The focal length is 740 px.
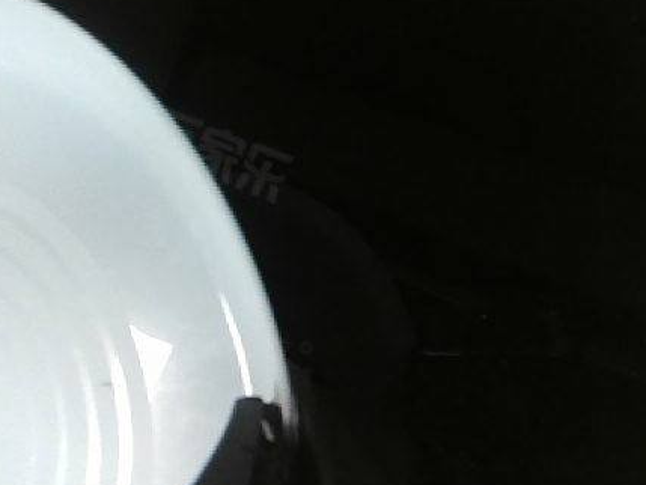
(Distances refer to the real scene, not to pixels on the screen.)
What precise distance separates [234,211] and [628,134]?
0.345ft

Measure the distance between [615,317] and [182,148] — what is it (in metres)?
0.121

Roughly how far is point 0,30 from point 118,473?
0.083 m

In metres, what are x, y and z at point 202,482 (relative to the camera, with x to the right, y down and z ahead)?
(-0.014, 0.028, 0.086)

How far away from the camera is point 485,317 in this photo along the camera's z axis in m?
0.196

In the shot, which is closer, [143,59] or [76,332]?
[76,332]

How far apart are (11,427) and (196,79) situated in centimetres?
11.9

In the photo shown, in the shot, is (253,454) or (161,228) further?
(161,228)

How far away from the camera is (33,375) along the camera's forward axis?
0.452ft

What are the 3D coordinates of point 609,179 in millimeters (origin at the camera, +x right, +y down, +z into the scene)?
(72, -16, 194)

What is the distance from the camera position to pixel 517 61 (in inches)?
7.86

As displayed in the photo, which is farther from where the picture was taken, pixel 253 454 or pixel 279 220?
pixel 279 220

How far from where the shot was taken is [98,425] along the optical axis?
13.6cm

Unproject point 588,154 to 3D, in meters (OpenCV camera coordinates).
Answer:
(0.067, -0.022, 0.195)

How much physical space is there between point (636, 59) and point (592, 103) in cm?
1.5

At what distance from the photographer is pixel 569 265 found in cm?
19.3

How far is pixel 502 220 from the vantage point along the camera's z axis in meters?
0.197

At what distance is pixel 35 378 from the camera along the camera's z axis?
0.452ft

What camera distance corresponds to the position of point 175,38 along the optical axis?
224 millimetres

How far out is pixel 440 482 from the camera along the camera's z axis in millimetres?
193

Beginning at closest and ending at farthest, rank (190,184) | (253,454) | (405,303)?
(253,454) < (190,184) < (405,303)

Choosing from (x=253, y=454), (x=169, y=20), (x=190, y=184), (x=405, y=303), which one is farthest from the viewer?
(x=169, y=20)
